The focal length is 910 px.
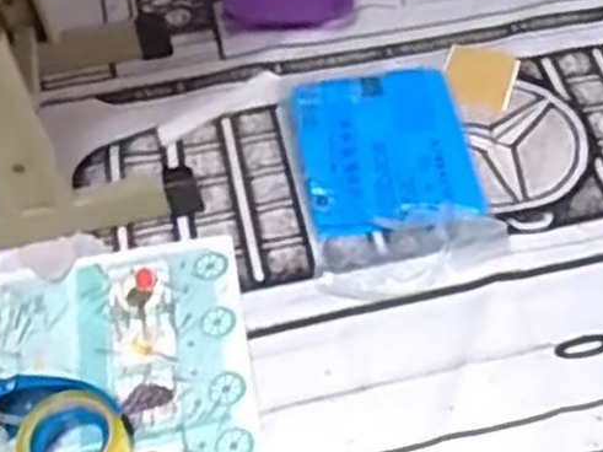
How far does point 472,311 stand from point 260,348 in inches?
9.56

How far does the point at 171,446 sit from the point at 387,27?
2.370ft

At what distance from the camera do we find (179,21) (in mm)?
1459

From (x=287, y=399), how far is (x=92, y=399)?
0.657 feet

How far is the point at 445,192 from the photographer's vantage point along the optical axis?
44.96 inches

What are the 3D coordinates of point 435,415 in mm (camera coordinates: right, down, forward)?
(143, 201, 950)

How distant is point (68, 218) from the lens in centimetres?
113.3

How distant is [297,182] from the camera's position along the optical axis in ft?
3.886

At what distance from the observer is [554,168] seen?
3.820ft

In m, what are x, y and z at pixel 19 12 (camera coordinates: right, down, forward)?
(-0.391, -0.298, 1.337)

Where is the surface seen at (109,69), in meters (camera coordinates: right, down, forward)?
(-0.279, -0.231, 1.395)

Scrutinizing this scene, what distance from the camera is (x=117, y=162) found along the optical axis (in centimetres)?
125.8

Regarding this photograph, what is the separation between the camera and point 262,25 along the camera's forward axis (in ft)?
4.552

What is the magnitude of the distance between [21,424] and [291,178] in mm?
447

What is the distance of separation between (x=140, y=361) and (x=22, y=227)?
9.27 inches

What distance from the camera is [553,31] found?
134.4 cm

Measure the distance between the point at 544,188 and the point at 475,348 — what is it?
26.6 centimetres

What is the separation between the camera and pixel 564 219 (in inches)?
43.81
